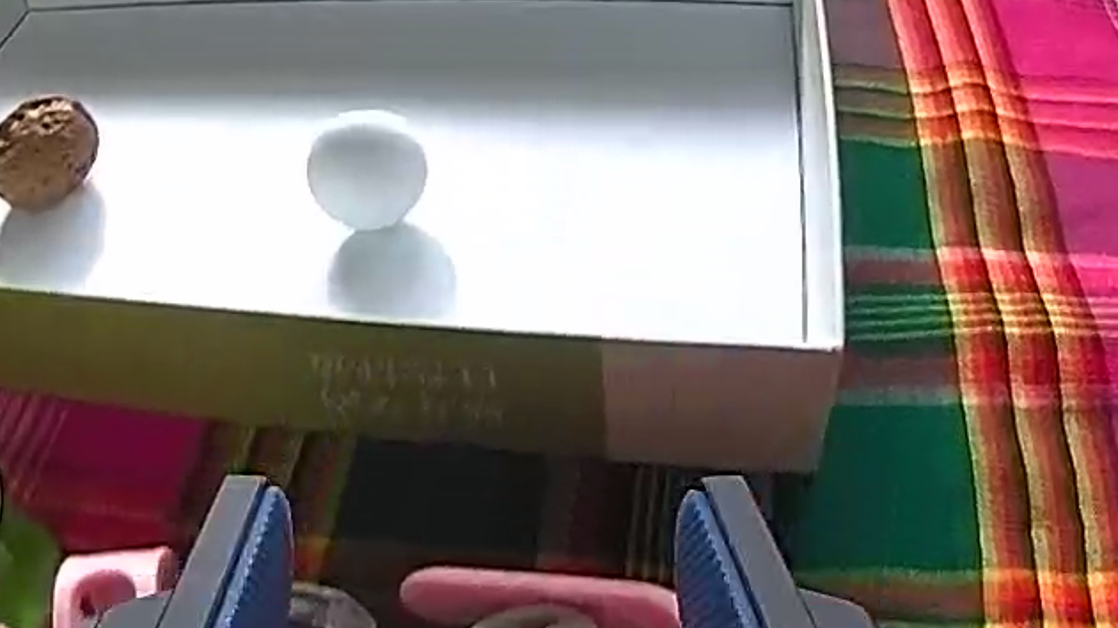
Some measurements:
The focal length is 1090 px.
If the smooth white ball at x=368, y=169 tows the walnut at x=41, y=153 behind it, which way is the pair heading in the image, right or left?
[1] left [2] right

[2]

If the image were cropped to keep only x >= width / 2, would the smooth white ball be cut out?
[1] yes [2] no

[1]

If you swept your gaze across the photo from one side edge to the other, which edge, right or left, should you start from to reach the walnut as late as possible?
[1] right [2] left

[1]

